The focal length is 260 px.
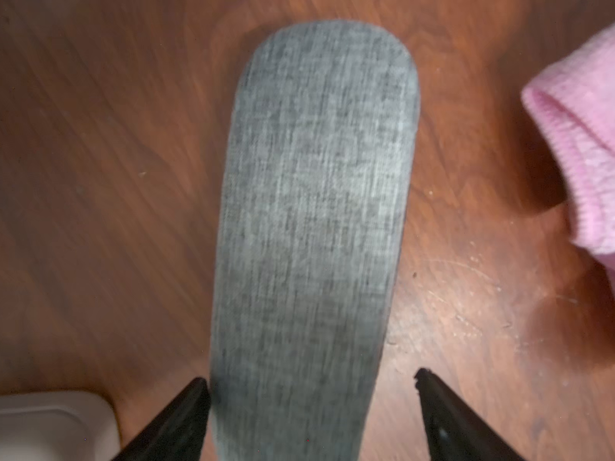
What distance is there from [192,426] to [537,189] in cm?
16.2

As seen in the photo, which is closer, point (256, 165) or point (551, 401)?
point (256, 165)

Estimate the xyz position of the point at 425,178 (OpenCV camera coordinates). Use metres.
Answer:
(0.053, -0.022, 0.112)

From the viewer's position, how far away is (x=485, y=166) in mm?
112

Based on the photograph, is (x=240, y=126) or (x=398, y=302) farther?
(x=398, y=302)

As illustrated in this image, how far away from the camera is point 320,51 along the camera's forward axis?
0.08 meters

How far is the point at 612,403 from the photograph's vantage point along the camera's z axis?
0.403 feet

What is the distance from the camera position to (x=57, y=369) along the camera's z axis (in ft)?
0.39

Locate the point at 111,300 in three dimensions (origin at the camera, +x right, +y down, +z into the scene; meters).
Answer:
(-0.085, 0.029, 0.116)

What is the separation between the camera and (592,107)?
0.272ft

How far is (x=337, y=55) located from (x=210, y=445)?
0.16 m

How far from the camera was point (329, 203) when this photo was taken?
0.07 m

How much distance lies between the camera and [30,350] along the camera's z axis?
0.387 feet

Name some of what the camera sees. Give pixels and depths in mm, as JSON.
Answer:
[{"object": "dark grey fabric eyeglass case", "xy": [312, 200], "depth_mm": 75}]

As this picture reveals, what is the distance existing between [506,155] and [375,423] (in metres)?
0.13

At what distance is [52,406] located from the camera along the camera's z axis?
111 mm

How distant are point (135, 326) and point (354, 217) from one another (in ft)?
0.36
